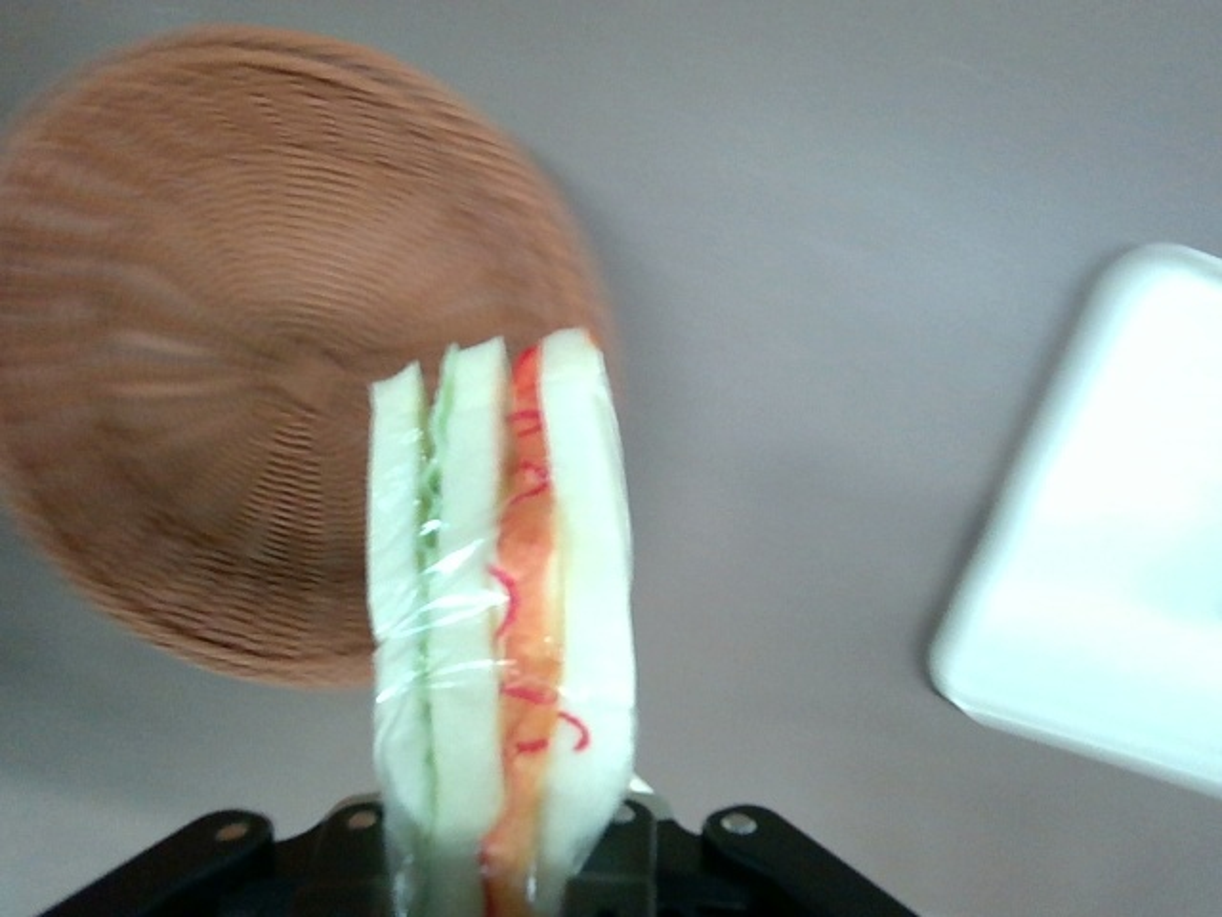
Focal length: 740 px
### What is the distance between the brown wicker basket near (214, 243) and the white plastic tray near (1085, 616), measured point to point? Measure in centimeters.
approximately 50.0 cm

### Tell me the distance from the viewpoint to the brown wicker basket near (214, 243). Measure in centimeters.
approximately 36.0 cm

